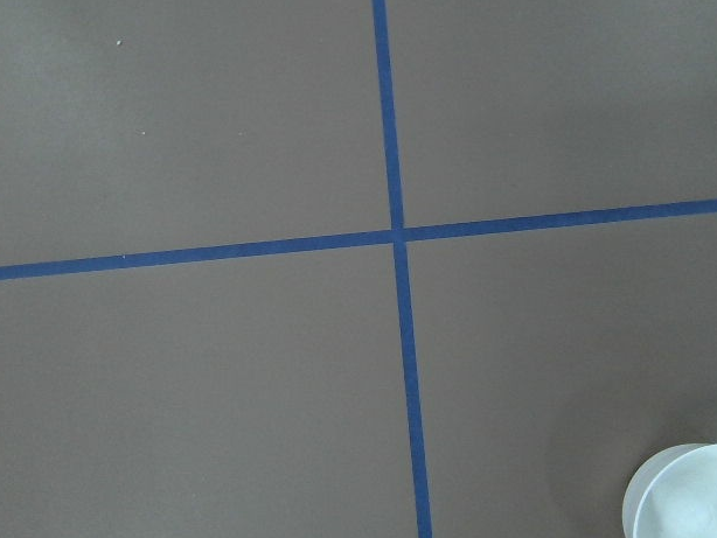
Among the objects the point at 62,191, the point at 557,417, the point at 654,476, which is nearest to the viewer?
the point at 654,476

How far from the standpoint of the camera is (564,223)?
1.292 feet

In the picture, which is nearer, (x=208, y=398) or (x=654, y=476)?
(x=654, y=476)

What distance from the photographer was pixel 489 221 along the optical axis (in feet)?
1.301

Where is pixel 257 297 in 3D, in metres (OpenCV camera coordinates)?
(-0.075, 0.021, 0.401)

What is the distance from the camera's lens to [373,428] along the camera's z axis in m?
0.391

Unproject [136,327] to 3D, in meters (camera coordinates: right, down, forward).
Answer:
(-0.165, 0.043, 0.403)

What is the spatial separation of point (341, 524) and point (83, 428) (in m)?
0.202

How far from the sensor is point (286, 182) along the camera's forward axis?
1.327 ft

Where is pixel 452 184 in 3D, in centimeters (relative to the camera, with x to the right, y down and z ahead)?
(6.9, -6.2, 39.9)

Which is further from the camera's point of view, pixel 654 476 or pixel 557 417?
pixel 557 417

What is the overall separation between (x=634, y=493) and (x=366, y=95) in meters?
0.332

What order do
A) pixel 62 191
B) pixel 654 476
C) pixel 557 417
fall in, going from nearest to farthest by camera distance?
pixel 654 476 → pixel 557 417 → pixel 62 191

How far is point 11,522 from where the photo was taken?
39.9 centimetres

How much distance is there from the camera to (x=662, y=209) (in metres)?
0.391

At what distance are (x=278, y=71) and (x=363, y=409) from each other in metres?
0.259

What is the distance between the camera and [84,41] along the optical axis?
41.7 cm

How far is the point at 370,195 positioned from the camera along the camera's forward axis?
40.1 cm

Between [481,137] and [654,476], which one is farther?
[481,137]

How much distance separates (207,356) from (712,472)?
366mm

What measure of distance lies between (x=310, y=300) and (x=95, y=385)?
6.77 inches

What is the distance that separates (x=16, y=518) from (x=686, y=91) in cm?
58.5

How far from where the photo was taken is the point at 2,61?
16.54 inches
